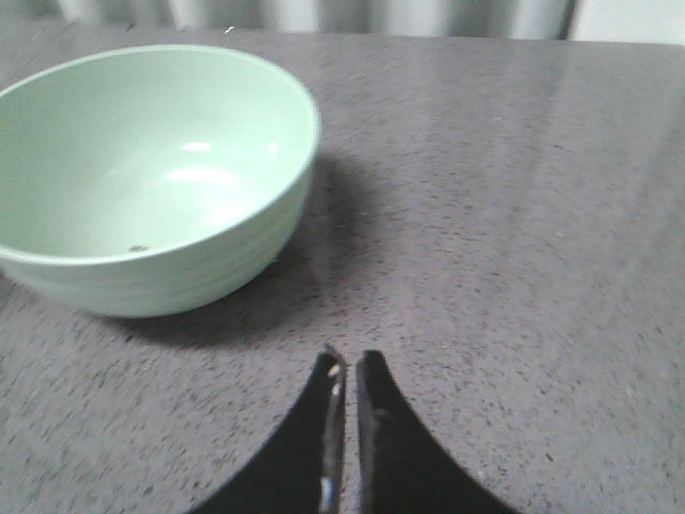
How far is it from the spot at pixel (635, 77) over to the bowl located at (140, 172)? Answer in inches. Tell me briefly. It comes to 17.9 inches.
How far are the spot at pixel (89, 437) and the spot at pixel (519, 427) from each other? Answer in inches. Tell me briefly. Somewhere around 8.4 inches.
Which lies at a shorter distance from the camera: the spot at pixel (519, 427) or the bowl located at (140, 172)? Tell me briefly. The spot at pixel (519, 427).
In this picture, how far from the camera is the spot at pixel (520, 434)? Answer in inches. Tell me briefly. Looks like 10.4 inches.
